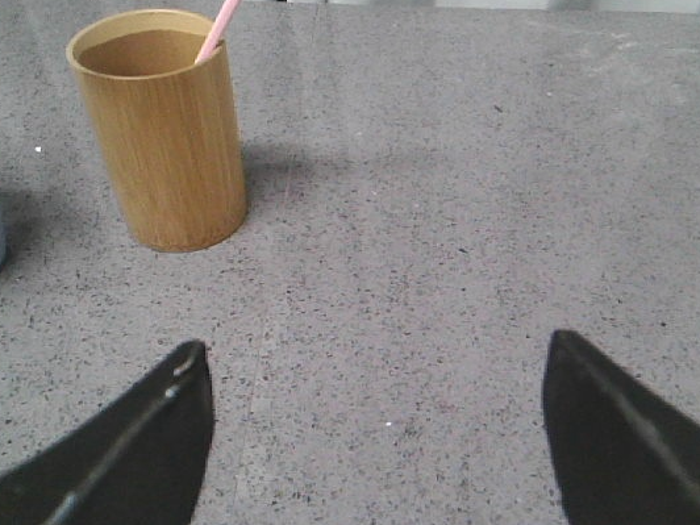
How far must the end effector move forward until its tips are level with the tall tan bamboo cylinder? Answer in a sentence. It's 0.237 metres.
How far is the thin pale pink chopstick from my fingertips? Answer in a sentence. I estimate 0.281 metres.
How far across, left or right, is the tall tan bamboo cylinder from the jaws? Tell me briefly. Should be 0.117 metres left.
